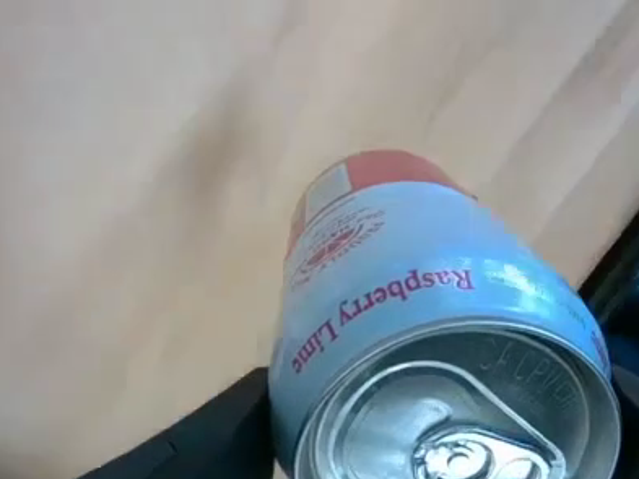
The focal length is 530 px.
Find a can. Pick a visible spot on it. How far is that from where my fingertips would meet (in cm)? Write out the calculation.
Where the fingertips would meet: pixel (414, 389), depth ≈ 11.0 cm
Can: pixel (446, 421), depth ≈ 8.4 cm
Forward = object depth - fingertip depth = 8.4 - 11.0 = -2.6 cm
Right of the fingertips ≈ 0.3 cm
Down from the fingertips ≈ 0.1 cm
Distance = √(forward² + right² + down²) = √((-2.6)² + 0.3² + 0.1²) = 2.6 cm
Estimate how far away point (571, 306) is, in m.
0.08
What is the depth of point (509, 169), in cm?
30.7
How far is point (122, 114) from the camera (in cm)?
24.7
